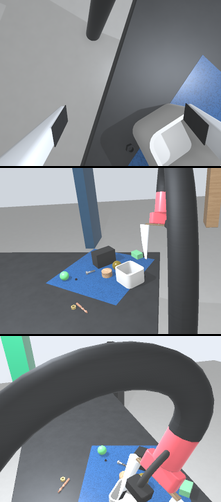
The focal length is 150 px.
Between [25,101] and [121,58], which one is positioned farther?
[25,101]

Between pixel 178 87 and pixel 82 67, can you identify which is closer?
pixel 178 87

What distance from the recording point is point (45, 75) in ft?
3.010

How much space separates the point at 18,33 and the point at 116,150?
92.9 centimetres

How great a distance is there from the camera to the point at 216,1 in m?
0.287

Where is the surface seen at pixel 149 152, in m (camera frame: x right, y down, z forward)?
(0.051, 0.090, 0.200)

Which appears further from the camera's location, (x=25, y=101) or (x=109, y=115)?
(x=25, y=101)

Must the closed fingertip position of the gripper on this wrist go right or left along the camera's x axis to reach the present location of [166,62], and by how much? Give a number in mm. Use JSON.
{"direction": "right", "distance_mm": 83}

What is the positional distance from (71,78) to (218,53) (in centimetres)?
79.5

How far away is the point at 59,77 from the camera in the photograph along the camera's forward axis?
934 mm

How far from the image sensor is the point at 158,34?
0.261 m

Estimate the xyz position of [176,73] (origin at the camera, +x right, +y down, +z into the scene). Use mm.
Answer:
(114, -17, 267)

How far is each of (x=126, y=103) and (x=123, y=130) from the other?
0.044 m

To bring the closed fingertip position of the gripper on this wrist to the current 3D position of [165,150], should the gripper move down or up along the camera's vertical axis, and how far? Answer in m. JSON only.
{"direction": "down", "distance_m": 0.088}

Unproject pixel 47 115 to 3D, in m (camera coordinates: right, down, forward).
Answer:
(-0.375, 0.193, 0.916)

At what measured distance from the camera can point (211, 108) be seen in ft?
0.919

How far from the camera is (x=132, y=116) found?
250 millimetres

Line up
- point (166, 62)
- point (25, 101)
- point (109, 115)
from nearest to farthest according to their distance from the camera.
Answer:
1. point (109, 115)
2. point (166, 62)
3. point (25, 101)

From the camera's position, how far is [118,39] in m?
1.012

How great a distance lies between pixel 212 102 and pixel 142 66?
15.0cm

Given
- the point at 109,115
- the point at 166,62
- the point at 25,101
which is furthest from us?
the point at 25,101

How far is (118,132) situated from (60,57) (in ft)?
2.608

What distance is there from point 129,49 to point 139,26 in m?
0.043

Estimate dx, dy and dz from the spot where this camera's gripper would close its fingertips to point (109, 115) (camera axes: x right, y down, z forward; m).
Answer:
(-0.014, 0.026, 0.114)

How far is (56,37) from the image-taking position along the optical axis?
0.934m

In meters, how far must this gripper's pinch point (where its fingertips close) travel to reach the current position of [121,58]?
0.136

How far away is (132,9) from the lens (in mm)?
255
